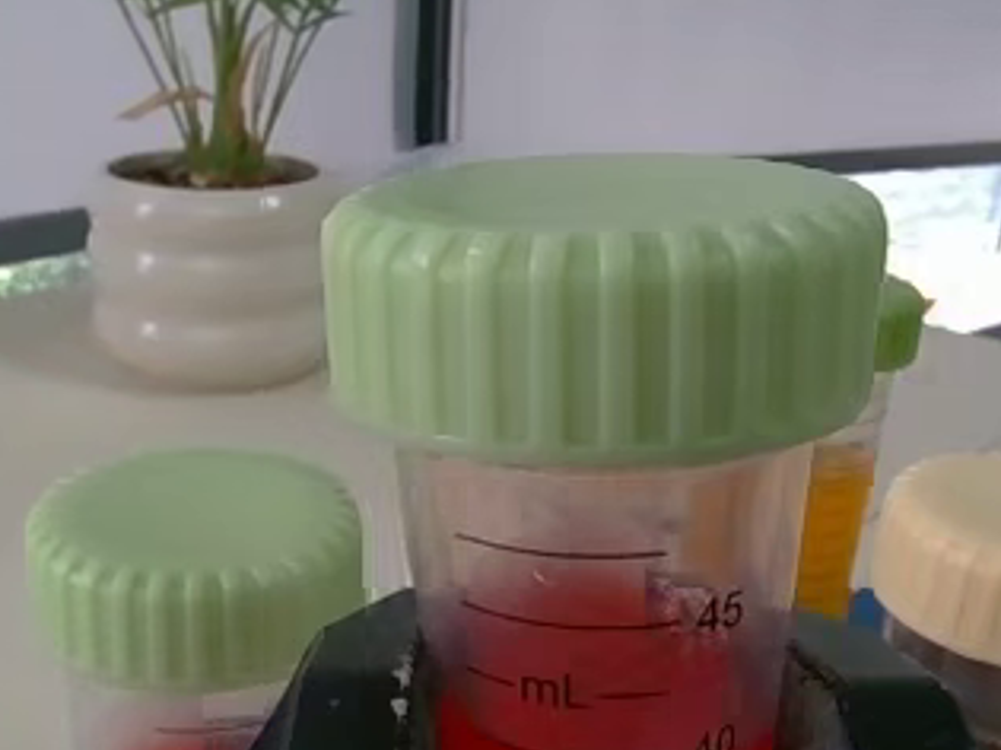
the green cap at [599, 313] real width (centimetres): 3.0
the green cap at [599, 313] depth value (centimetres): 6.2
